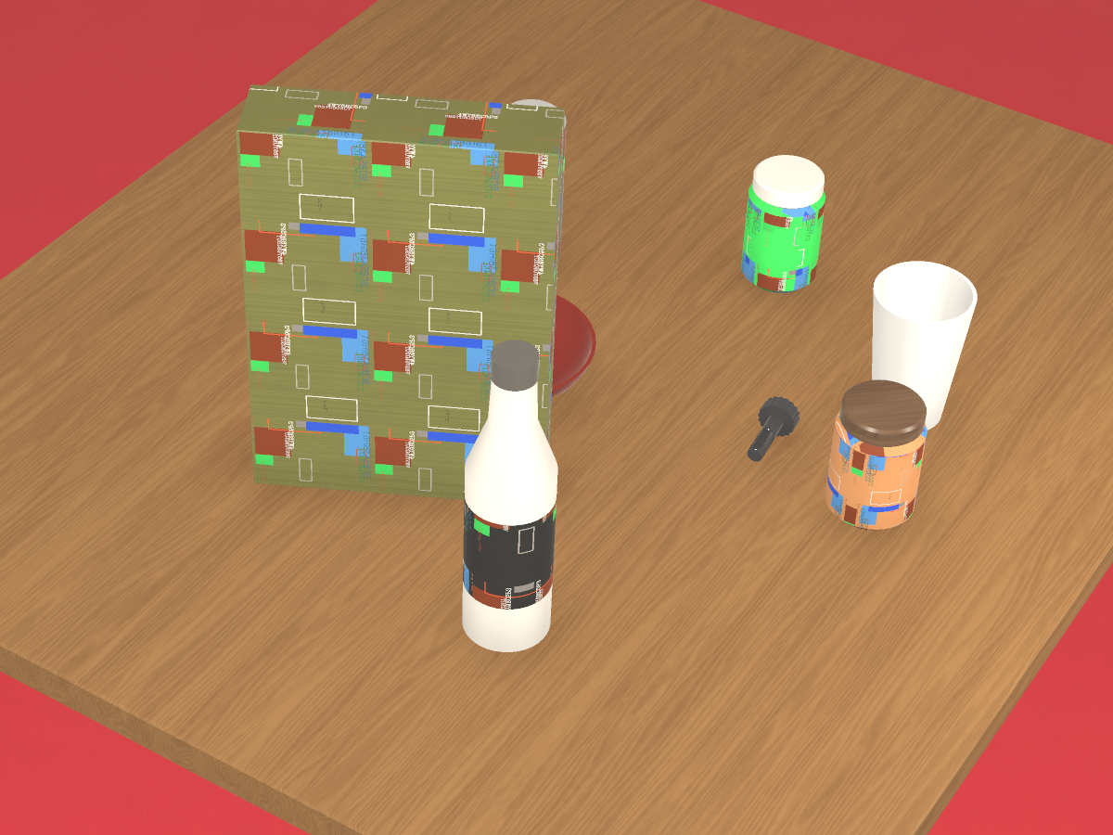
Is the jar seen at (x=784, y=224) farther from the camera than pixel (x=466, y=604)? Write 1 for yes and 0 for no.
1
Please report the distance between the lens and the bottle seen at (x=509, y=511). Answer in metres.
1.66 meters.
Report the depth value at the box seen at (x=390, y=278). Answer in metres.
1.73 meters.
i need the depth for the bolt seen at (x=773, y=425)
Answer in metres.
1.90 meters.
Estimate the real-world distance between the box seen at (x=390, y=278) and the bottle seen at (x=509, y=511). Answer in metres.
0.19 meters.
